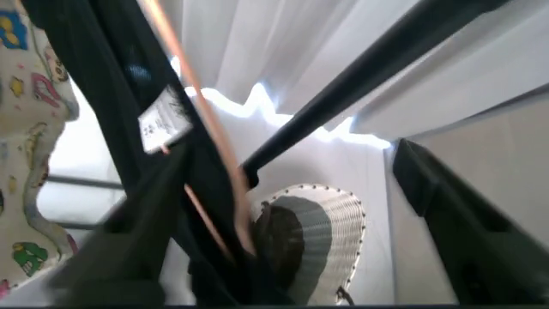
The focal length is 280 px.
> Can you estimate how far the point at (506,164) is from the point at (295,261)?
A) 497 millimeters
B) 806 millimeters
B
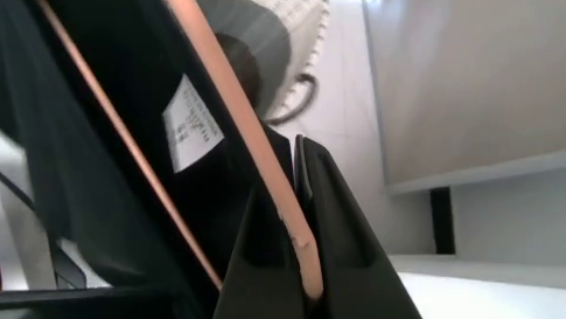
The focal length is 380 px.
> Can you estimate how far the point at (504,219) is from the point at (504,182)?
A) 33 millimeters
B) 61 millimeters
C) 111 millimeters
C
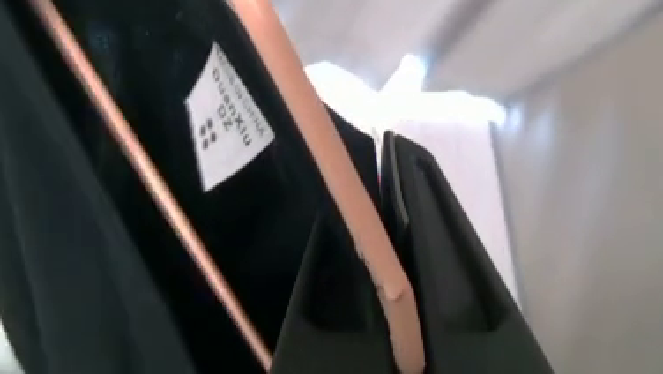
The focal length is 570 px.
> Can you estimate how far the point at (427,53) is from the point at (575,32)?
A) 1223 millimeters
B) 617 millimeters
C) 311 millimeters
C
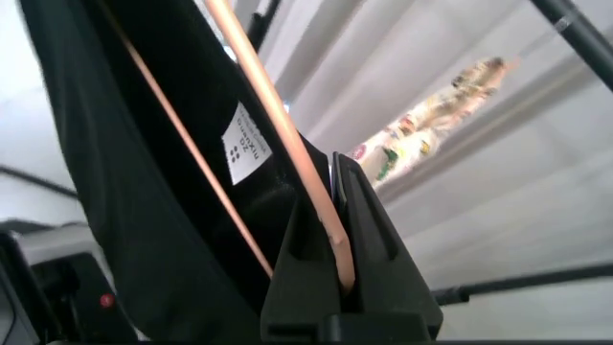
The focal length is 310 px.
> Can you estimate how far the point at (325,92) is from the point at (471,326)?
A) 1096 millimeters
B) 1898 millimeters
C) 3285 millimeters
A
